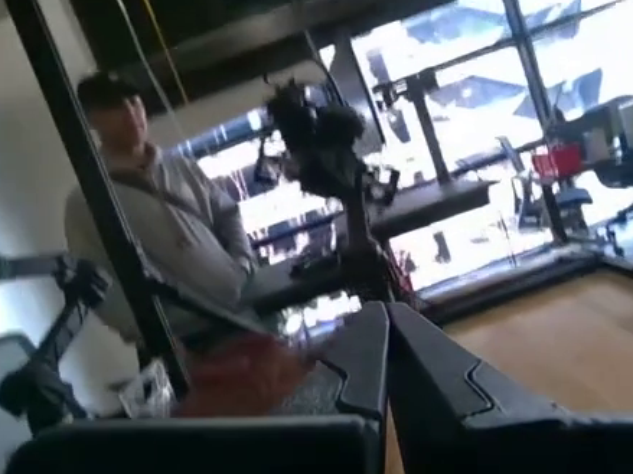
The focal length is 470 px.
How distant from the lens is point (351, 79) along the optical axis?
3.70 meters

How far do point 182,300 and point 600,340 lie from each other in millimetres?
626

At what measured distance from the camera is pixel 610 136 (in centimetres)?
244.7

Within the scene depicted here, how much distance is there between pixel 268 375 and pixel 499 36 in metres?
3.65

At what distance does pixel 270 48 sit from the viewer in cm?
373.9

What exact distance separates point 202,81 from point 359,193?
3.60 meters

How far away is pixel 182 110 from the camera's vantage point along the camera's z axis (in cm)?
389.2

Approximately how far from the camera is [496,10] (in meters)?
3.48

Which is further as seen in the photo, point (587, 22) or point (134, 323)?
point (587, 22)

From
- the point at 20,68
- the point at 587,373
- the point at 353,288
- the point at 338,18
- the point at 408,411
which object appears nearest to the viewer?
the point at 408,411

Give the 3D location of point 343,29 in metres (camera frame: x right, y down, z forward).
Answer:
(0.221, -1.632, 3.660)

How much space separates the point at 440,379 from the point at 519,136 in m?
3.89

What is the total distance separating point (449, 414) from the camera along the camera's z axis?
0.06 m

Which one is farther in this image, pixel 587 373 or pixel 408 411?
pixel 587 373

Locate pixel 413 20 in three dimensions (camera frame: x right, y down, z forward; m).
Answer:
(0.756, -1.683, 3.585)

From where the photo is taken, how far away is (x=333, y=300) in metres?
1.31

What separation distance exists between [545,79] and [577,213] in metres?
1.11

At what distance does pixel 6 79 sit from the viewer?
9.783 feet

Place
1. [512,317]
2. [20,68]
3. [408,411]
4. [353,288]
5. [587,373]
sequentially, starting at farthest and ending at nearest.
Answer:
[20,68] > [353,288] > [512,317] > [587,373] > [408,411]

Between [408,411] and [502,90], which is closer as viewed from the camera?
[408,411]

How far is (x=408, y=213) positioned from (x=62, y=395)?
0.87m

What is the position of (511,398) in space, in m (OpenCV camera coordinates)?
(0.026, 0.022, 0.061)

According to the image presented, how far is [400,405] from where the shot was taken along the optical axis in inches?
3.41
